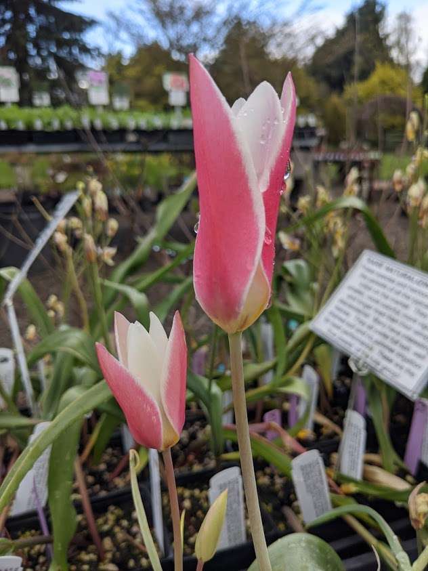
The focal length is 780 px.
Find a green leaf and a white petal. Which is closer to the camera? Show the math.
Green leaf: pixel (366, 215), depth ≈ 43.5 cm
White petal: pixel (263, 130), depth ≈ 23.7 cm
Compare the depths: 23.7 < 43.5
Answer: white petal
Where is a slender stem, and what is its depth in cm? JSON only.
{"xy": [88, 506], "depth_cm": 40.1}
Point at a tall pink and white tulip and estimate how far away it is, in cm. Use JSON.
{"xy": [237, 194], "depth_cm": 23.3}
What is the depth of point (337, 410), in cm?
51.3
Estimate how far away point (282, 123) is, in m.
0.235
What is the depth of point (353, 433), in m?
0.403
